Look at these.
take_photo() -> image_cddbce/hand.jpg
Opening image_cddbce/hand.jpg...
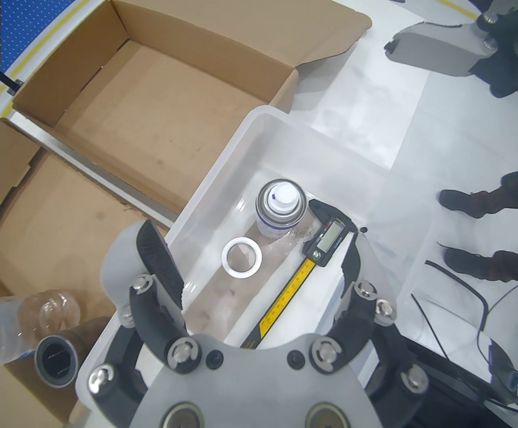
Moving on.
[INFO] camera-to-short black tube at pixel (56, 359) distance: 17.2 cm
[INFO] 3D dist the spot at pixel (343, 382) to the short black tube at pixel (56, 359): 26.9 cm
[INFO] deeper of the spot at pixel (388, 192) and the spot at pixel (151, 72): The spot at pixel (151, 72)
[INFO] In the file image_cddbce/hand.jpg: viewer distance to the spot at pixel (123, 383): 6.2 cm
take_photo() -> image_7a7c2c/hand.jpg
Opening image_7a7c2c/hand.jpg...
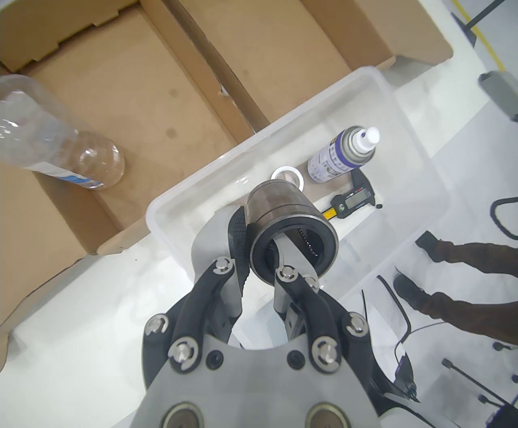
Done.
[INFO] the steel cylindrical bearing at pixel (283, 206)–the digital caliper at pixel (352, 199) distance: 21.7 cm
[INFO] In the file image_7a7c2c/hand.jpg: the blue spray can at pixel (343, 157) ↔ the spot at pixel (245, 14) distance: 28.7 cm
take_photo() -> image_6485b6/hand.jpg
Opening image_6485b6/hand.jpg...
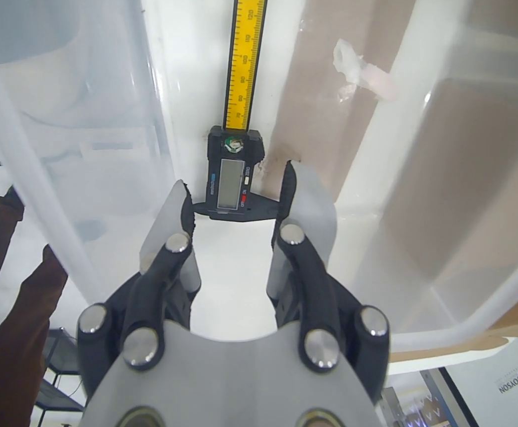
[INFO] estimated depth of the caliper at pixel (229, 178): 15.3 cm
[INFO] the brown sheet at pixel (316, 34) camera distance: 11.8 cm
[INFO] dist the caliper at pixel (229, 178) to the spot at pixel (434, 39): 14.3 cm
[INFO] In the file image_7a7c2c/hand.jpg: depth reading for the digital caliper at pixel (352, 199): 28.9 cm
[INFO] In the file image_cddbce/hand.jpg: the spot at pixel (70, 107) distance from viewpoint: 28.7 cm
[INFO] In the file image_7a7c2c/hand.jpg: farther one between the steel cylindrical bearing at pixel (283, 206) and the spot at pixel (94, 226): The spot at pixel (94, 226)
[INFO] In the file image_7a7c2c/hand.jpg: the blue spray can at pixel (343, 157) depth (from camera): 20.6 cm
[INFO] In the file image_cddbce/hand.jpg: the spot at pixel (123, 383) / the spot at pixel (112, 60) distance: 45.1 cm
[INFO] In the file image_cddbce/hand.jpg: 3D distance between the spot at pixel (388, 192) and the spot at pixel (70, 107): 46.3 cm
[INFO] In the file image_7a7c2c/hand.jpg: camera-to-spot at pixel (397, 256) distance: 21.3 cm
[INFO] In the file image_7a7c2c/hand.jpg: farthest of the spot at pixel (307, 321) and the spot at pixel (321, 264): The spot at pixel (321, 264)
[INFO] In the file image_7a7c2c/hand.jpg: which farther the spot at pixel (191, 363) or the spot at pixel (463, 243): The spot at pixel (463, 243)
